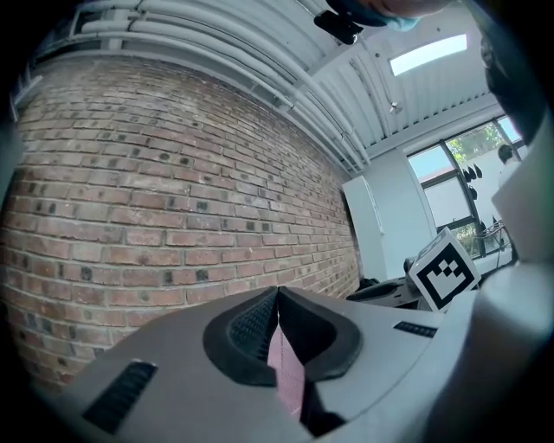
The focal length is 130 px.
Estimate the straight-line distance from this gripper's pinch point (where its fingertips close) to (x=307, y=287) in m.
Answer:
0.66

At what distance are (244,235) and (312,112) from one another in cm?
142.0

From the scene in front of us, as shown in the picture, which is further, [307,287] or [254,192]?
[307,287]

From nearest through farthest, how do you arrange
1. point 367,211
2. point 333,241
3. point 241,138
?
point 241,138 < point 333,241 < point 367,211

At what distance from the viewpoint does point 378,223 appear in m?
1.17

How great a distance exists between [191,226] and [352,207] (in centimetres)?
150.8

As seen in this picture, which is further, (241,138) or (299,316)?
(241,138)

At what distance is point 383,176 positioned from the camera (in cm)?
193.8

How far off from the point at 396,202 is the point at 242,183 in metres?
2.51

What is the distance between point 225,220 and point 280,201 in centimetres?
34.5

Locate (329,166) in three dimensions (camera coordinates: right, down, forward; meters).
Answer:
(0.678, -0.729, 1.549)

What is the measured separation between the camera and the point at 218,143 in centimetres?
54.2

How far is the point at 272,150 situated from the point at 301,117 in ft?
2.63

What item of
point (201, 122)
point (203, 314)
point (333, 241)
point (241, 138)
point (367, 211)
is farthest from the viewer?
point (367, 211)

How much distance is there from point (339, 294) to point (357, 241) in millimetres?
842

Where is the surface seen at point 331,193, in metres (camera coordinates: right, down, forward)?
(0.580, -0.311, 1.302)

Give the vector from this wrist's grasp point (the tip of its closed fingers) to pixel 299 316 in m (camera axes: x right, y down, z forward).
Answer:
(0.007, 0.011, -0.032)

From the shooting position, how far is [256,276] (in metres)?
0.50

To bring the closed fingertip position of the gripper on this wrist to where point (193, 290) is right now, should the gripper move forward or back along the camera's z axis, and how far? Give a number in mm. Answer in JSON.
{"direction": "forward", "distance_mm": 228}

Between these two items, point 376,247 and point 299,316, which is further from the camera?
point 376,247

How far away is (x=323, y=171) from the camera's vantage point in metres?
1.33

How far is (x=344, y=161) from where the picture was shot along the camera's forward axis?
213.8 cm

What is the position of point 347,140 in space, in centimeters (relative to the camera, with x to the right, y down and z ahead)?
(103.1, -120.4, 159.0)

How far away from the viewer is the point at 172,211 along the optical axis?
1.174ft

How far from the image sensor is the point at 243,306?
0.245 feet

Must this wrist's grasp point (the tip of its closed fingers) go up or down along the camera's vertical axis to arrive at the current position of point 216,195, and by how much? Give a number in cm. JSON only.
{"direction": "up", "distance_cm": 16.2}

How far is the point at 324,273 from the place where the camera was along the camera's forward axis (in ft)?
2.66
